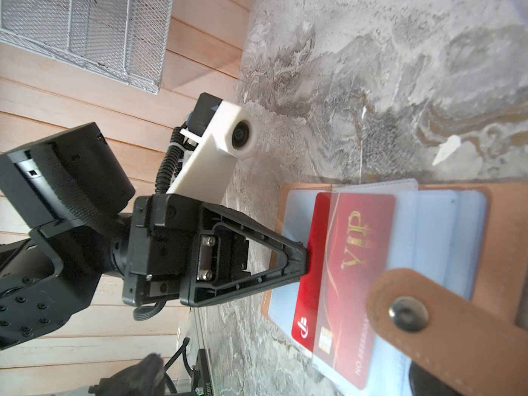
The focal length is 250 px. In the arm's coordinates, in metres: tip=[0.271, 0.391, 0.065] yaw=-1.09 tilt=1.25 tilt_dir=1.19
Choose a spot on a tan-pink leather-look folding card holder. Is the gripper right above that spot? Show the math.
Tan-pink leather-look folding card holder: at (508, 243)
Where the gripper would land: (369, 361)
Gap right in the picture ≈ 0.058 m
Gap up in the picture ≈ 0.037 m
Picture right, in the arm's axes = (cos(yaw), sin(yaw)) = (cos(-1.09), sin(-1.09)) = (0.462, -0.887)
Picture up, in the arm's axes = (-sin(yaw), cos(yaw)) = (0.887, 0.462)
Move = gap right × picture right + gap up × picture up = 0.058 × (0.462, -0.887) + 0.037 × (0.887, 0.462) = (0.060, -0.034) m
Goal = tip + move = (0.271, 0.391) + (0.060, -0.034) = (0.331, 0.357) m
Length of the move = √(0.060² + (-0.034)²) = 0.069 m
Lined up (within 0.02 m)? 0.069 ≥ 0.02, so no
